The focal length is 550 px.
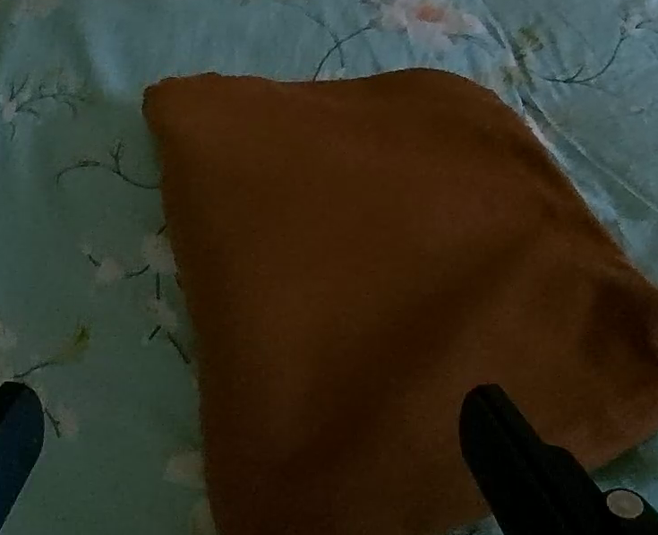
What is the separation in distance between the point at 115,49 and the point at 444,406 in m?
0.400

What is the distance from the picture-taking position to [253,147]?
0.299 metres

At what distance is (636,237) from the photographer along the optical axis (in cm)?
31.8

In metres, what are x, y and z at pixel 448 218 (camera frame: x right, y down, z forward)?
(0.061, -0.024, 0.278)

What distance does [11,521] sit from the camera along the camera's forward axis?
0.678 feet

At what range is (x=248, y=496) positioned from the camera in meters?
0.198

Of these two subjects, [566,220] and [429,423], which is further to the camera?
[566,220]

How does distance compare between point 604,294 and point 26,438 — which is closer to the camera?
point 26,438

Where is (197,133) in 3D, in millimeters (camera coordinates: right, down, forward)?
(-74, -76, 301)

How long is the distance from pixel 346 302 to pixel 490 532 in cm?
12.1

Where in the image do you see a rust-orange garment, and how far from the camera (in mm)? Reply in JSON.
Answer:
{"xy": [379, 296], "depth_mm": 247}

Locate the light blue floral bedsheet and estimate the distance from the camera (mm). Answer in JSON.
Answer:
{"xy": [47, 204], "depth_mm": 338}

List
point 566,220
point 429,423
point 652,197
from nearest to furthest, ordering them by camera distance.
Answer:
point 429,423 < point 566,220 < point 652,197

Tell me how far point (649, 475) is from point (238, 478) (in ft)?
0.620

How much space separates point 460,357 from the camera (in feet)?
0.751

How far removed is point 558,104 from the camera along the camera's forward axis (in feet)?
1.357

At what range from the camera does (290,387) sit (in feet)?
0.723

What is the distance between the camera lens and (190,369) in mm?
264

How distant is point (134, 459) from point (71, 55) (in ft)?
1.215
